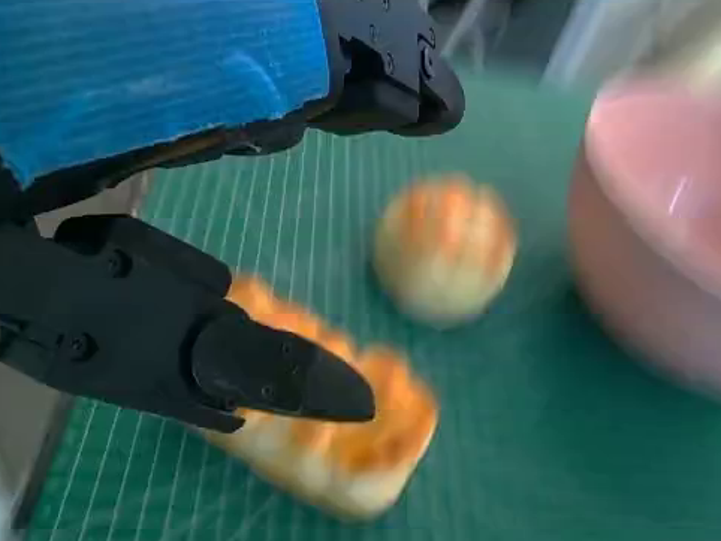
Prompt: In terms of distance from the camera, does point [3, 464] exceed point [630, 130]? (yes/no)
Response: no

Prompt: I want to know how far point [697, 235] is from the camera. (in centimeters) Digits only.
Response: 36.6

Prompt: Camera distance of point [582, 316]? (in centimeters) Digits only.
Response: 33.1

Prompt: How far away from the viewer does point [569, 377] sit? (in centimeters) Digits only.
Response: 29.9

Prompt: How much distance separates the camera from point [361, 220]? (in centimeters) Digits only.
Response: 34.4

